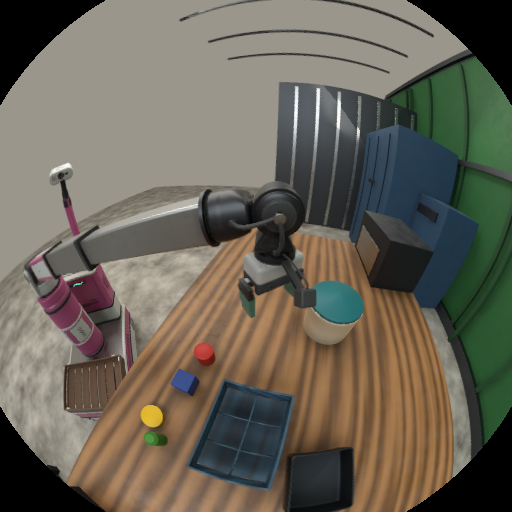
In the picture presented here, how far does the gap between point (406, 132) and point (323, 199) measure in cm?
192.0

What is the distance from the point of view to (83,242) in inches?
10.49

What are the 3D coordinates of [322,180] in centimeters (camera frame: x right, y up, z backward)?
(113.9, 129.4, -273.6)

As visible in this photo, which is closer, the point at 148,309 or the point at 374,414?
the point at 374,414

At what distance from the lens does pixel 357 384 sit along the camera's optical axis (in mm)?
316

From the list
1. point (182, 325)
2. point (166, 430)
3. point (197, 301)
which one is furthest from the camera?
point (197, 301)

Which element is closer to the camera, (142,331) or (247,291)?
(247,291)

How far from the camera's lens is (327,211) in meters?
2.96

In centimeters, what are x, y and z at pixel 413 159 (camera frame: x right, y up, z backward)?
(163.6, 100.2, -114.6)

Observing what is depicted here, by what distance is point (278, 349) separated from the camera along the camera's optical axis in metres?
0.42

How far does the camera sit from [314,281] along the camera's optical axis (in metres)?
0.66

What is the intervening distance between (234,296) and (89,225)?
5284 mm

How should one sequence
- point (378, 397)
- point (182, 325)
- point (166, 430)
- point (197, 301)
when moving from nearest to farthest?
point (166, 430)
point (378, 397)
point (182, 325)
point (197, 301)

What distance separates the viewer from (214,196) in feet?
0.76

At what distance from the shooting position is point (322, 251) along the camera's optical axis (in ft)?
2.81

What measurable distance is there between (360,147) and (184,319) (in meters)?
3.28

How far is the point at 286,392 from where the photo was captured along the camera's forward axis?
1.059 ft

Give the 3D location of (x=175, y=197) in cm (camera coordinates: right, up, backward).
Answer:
(-246.2, 178.9, -489.7)

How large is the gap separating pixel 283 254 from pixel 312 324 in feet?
0.87

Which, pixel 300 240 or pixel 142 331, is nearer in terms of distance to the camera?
pixel 300 240

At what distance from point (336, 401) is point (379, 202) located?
82.69 inches

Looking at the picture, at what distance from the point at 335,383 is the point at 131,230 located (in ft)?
1.78

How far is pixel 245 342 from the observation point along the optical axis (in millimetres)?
442
